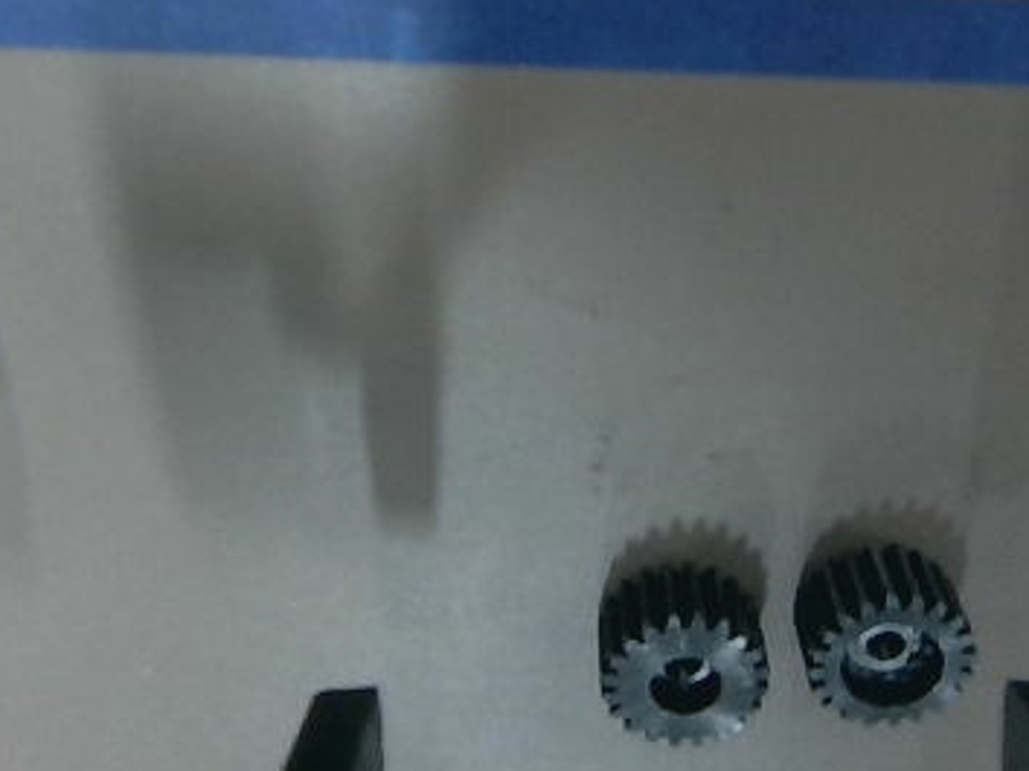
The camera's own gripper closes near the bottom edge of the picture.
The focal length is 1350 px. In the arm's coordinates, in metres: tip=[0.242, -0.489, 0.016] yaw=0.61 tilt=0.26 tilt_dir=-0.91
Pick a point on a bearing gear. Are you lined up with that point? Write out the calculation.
Bearing gear: pixel (681, 638)
Spot straight below the gripper: (679, 672)
Gap right in the picture ≈ 0.000 m
Gap up in the picture ≈ 0.005 m
Picture right, in the arm's axes = (cos(yaw), sin(yaw)) = (cos(0.61), sin(0.61)) = (0.820, 0.573)
Picture up, in the arm's axes = (-sin(yaw), cos(yaw)) = (-0.573, 0.820)
Move = gap right · picture right + gap up · picture up = 0.000 · (0.820, 0.573) + 0.005 · (-0.573, 0.820) = (-0.003, 0.004) m
New position = tip + move = (0.242, -0.489) + (-0.003, 0.004) = (0.239, -0.485) m
Length of the move = √((-0.003)² + 0.004²) = 0.005 m
Lined up (within 0.02 m)? 0.005 < 0.02, so yes
